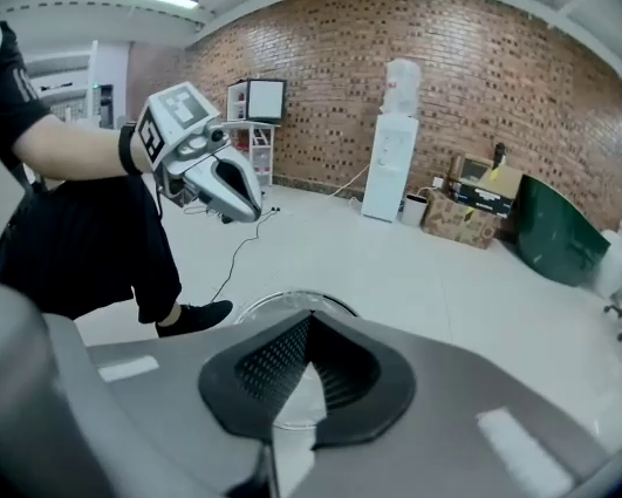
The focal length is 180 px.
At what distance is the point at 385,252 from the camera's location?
1.035 meters

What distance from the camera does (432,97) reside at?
1010mm

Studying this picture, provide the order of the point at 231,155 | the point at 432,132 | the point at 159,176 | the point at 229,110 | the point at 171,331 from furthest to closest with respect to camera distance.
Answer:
the point at 229,110 → the point at 432,132 → the point at 171,331 → the point at 231,155 → the point at 159,176

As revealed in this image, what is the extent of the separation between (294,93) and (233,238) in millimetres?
1724

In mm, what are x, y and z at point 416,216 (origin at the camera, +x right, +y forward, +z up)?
(875, 1313, 253)

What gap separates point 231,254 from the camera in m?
0.915

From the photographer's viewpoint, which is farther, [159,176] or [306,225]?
[306,225]

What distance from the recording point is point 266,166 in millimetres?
1934

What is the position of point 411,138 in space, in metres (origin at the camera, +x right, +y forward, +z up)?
(0.730, 1.008, 0.770)

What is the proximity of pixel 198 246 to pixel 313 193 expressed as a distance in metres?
1.335

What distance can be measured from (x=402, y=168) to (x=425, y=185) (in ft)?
1.674

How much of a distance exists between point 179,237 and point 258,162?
1298 mm

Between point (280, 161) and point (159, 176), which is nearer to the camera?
point (159, 176)

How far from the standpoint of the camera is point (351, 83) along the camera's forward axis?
1.232m

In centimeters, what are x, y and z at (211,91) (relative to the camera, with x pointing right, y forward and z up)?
(-157.6, 187.1, 237.0)

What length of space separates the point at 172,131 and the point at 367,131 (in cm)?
179.0

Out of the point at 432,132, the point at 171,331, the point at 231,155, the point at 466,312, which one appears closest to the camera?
the point at 231,155

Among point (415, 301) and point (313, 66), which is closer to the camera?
point (415, 301)

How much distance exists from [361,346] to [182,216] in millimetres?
1617

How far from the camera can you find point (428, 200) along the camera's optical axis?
4.299 ft

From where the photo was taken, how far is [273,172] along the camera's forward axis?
2113 millimetres

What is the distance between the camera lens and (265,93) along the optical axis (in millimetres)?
1348

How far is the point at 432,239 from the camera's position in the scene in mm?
1203
